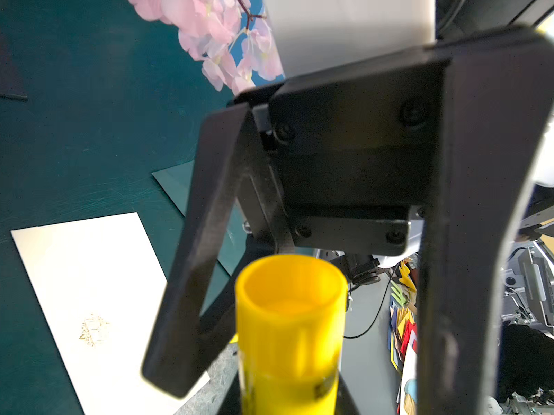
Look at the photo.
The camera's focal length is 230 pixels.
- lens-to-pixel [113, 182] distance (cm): 30.0
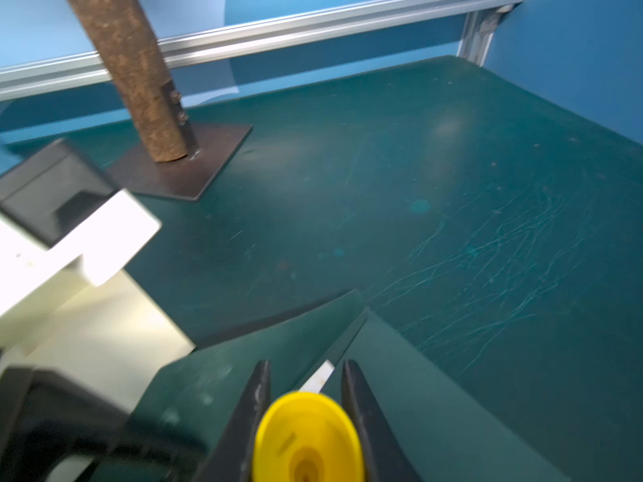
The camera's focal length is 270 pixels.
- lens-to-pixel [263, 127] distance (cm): 38.0
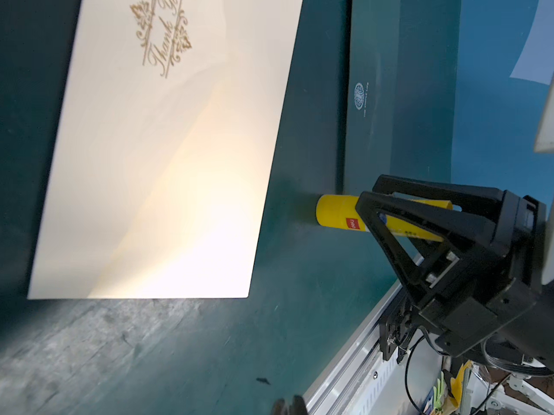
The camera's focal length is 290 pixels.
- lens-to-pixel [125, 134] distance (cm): 12.5
